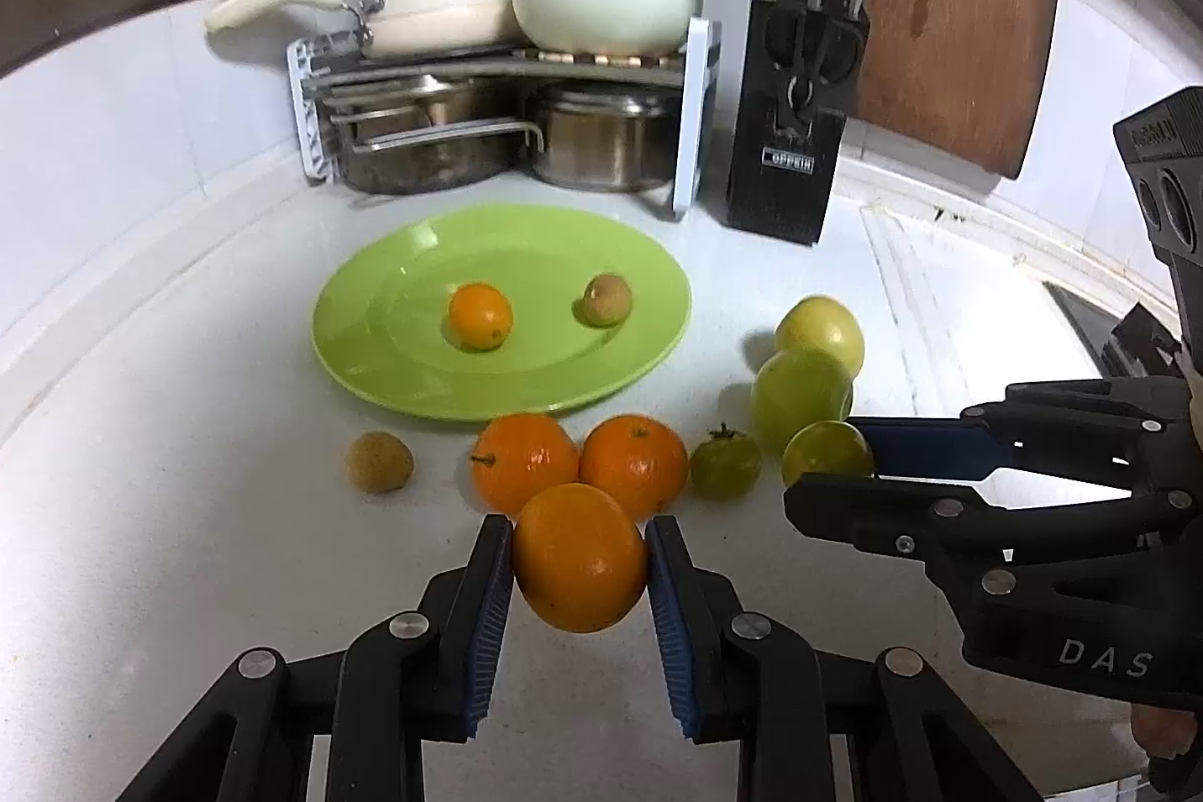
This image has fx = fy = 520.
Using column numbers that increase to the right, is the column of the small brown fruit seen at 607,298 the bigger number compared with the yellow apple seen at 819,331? No.
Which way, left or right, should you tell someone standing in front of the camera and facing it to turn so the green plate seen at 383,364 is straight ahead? Right.
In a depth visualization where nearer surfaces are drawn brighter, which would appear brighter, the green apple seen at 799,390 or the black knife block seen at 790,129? The green apple.
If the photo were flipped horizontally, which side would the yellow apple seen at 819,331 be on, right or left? Left.
